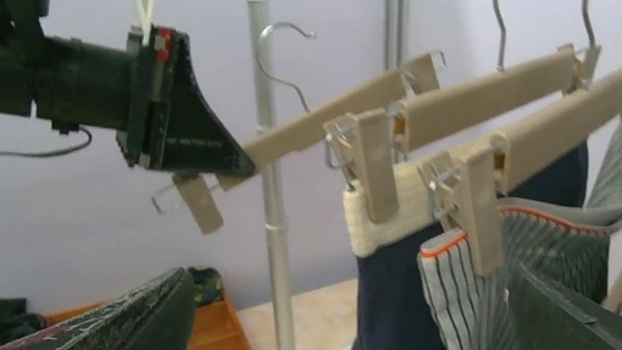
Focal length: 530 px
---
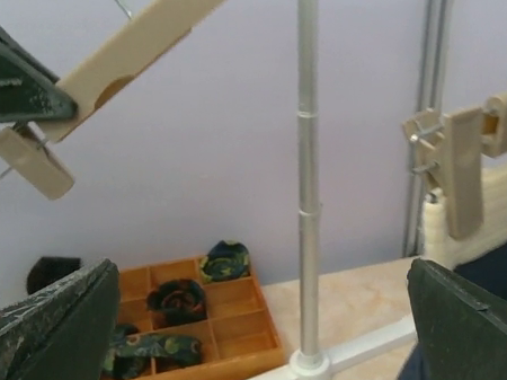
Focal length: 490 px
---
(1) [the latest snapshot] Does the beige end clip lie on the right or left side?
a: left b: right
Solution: a
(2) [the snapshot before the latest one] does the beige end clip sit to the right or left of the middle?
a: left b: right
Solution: b
